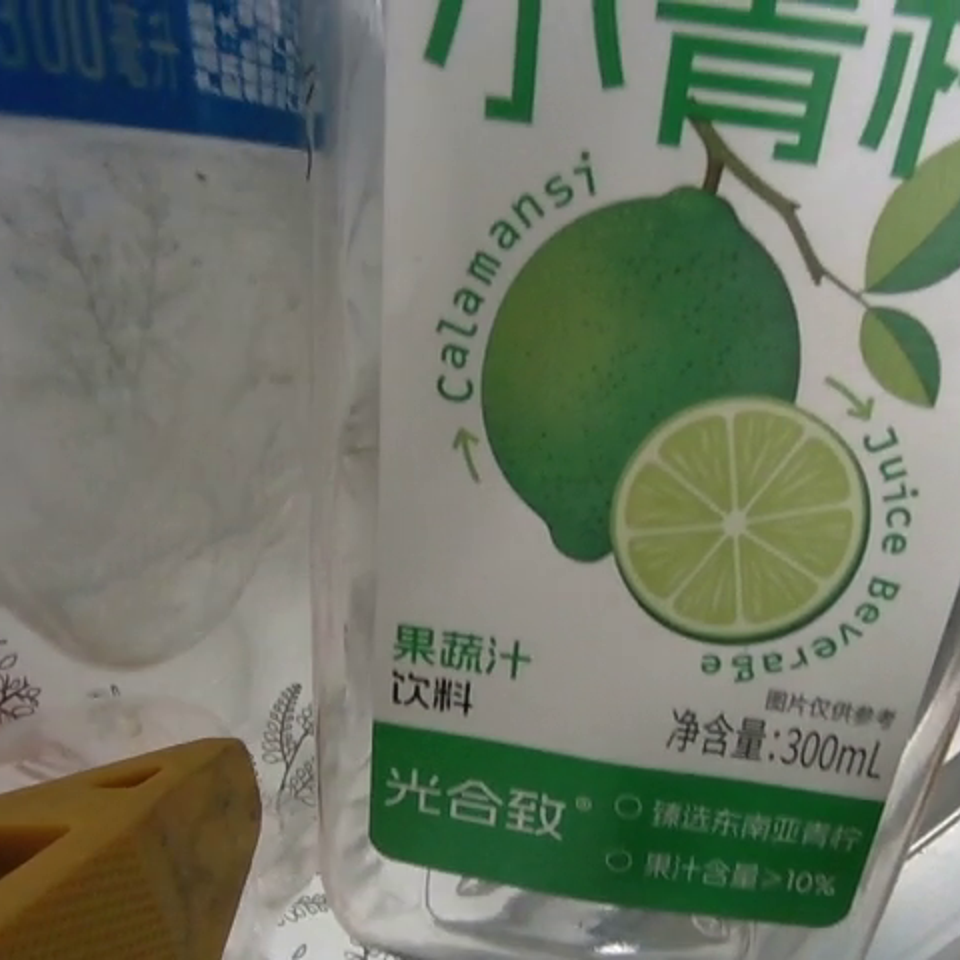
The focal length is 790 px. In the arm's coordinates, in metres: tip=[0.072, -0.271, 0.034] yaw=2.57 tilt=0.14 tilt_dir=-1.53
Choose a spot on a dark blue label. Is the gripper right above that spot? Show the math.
Dark blue label: pixel (213, 69)
Going straight down, the gripper lands at: (613, 773)
Error right in the image ≈ -0.049 m
Error up in the image ≈ 0.082 m
Image right, in the arm's axes = (cos(yaw), sin(yaw)) = (cos(2.57), sin(2.57)) = (-0.841, 0.541)
Image up, in the arm's axes = (-sin(yaw), cos(yaw)) = (-0.541, -0.841)
Move = error right * image right + error up * image up = -0.049 * (-0.841, 0.541) + 0.082 * (-0.541, -0.841) = (-0.003, -0.095) m
New position = tip + move = (0.072, -0.271) + (-0.003, -0.095) = (0.069, -0.366) m
Distance to move = sqrt((-0.003)^2 + (-0.095)^2) = 0.095 m
Lined up (within 0.02 m)? 0.095 >= 0.02, so no
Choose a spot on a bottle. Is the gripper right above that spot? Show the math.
Bottle: pixel (137, 159)
Going straight down, the gripper lands at: (613, 773)
Error right in the image ≈ -0.062 m
Error up in the image ≈ 0.072 m
Image right, in the arm's axes = (cos(yaw), sin(yaw)) = (cos(2.57), sin(2.57)) = (-0.841, 0.541)
Image up, in the arm's axes = (-sin(yaw), cos(yaw)) = (-0.541, -0.841)
Move = error right * image right + error up * image up = -0.062 * (-0.841, 0.541) + 0.072 * (-0.541, -0.841) = (0.013, -0.094) m
New position = tip + move = (0.072, -0.271) + (0.013, -0.094) = (0.085, -0.365) m
Distance to move = sqrt(0.013^2 + (-0.094)^2) = 0.095 m
Lined up (within 0.02 m)? 0.095 >= 0.02, so no
